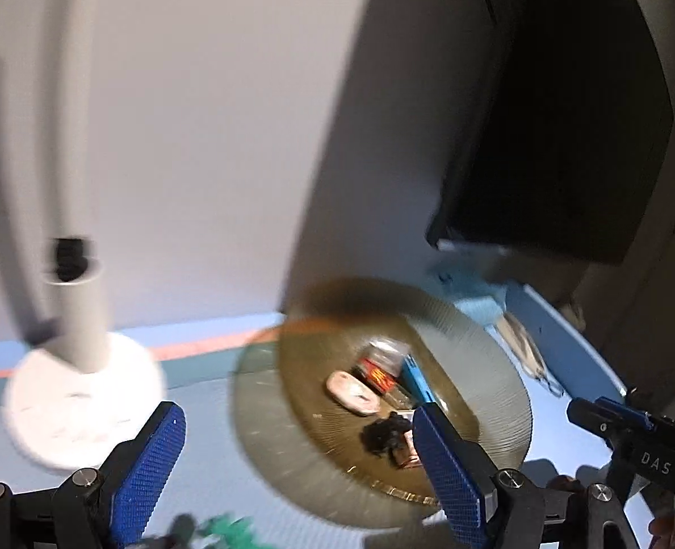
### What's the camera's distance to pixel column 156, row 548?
6.1 in

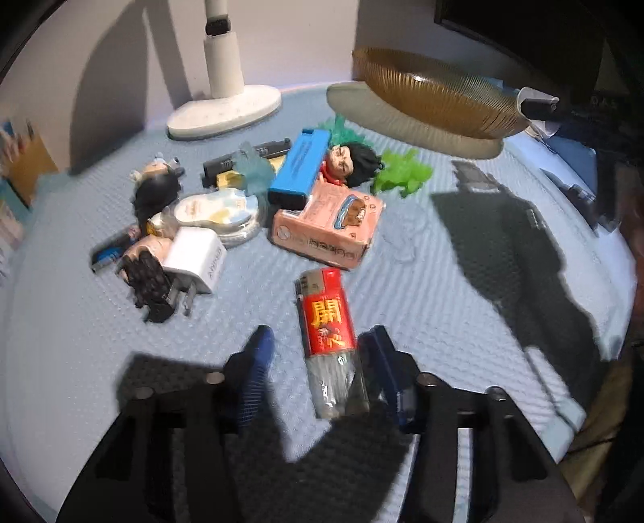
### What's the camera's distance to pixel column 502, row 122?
6.3 in

